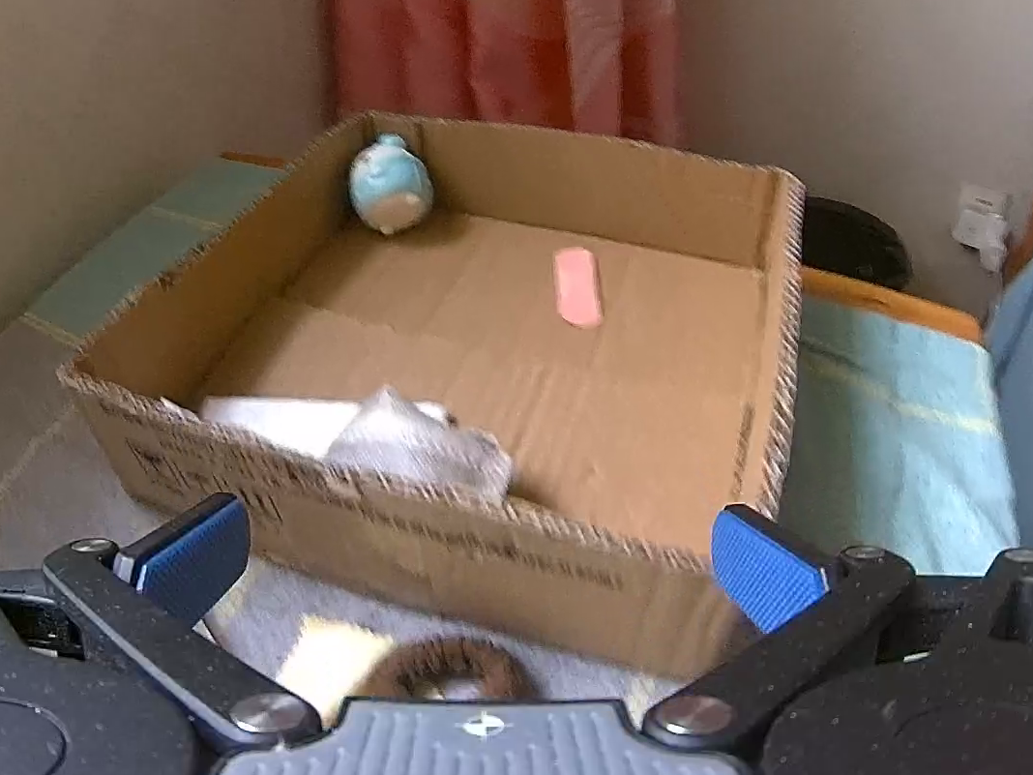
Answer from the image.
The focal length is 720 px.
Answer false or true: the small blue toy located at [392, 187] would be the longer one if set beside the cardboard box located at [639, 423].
false
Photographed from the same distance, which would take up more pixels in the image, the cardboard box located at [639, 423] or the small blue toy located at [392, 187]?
the cardboard box
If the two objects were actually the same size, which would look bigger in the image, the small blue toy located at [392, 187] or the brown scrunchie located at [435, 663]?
the brown scrunchie
